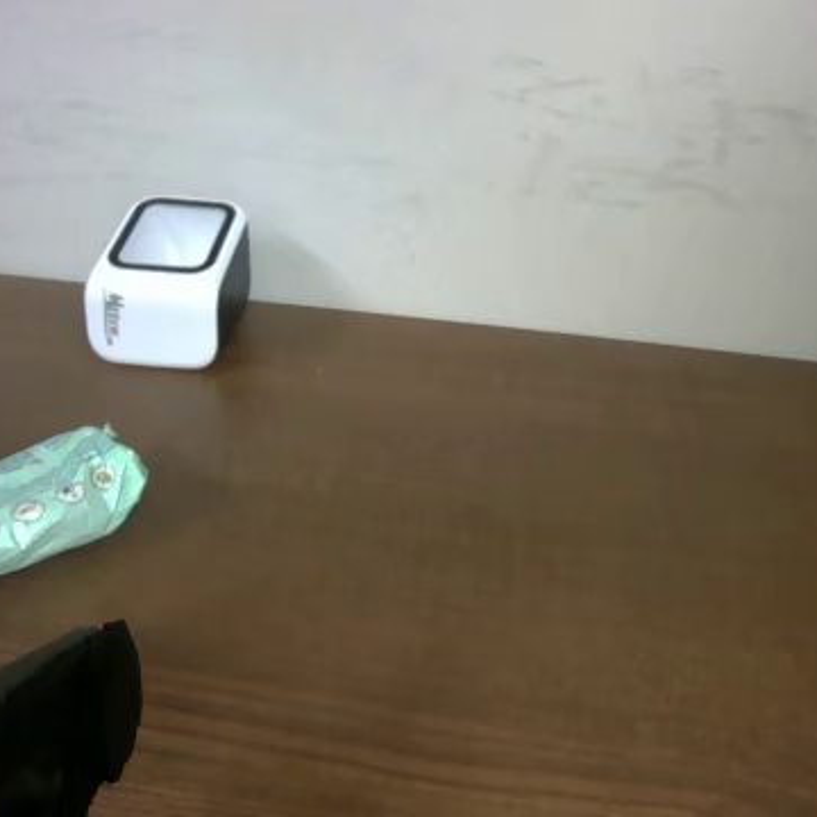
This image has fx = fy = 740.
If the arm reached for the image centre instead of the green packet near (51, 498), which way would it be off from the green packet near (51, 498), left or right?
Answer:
right
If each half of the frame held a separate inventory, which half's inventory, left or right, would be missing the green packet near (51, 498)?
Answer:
right
